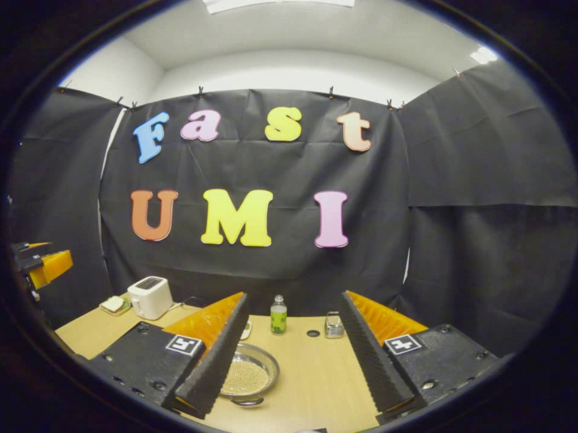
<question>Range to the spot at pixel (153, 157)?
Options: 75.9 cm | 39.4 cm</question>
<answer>75.9 cm</answer>
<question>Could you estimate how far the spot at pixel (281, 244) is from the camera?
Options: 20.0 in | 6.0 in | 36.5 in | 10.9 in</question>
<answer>36.5 in</answer>
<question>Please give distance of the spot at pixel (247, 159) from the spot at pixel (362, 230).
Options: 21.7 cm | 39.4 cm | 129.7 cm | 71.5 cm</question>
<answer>71.5 cm</answer>
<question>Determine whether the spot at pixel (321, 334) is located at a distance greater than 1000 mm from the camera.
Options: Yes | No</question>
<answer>No</answer>
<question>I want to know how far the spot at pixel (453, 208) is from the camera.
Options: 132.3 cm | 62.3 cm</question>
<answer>62.3 cm</answer>
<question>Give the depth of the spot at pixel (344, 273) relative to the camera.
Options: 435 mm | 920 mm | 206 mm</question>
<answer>920 mm</answer>
